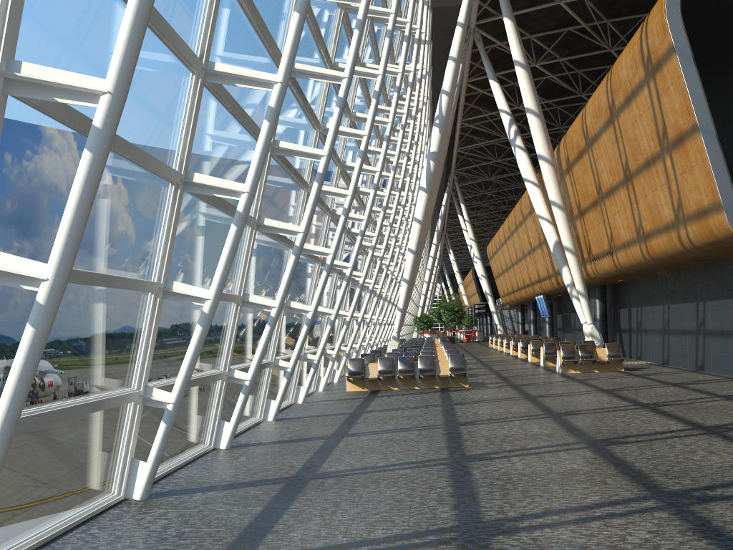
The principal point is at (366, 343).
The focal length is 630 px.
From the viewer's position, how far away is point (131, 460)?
6.54 meters

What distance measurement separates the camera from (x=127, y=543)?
5.13 metres

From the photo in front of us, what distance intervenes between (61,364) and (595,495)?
4.83 m

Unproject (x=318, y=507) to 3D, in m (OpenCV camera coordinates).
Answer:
(-0.45, 1.54, 5.92)

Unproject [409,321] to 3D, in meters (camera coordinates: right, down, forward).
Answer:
(4.12, -2.06, 60.04)

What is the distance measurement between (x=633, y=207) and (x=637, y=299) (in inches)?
293

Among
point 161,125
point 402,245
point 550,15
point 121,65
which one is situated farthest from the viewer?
point 550,15

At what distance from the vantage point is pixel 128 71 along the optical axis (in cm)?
362

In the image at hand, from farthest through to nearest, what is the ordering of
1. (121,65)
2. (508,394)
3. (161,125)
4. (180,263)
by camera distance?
(508,394), (180,263), (161,125), (121,65)

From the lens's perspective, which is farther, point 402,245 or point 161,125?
point 402,245

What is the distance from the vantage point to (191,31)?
6.07 m

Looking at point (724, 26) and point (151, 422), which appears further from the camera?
point (724, 26)

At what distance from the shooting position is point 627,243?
60.0 ft

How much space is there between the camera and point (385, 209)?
16.9 m

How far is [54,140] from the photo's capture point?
4.41m

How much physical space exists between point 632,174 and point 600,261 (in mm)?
5365

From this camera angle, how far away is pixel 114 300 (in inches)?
224

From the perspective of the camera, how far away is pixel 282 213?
34.7 feet

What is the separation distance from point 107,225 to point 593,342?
19975 millimetres

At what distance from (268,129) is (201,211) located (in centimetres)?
146

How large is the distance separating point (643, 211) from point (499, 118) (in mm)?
33397

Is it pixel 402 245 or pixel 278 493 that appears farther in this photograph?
pixel 402 245

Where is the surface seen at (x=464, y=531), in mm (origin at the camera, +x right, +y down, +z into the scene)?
(785, 1500, 5032)
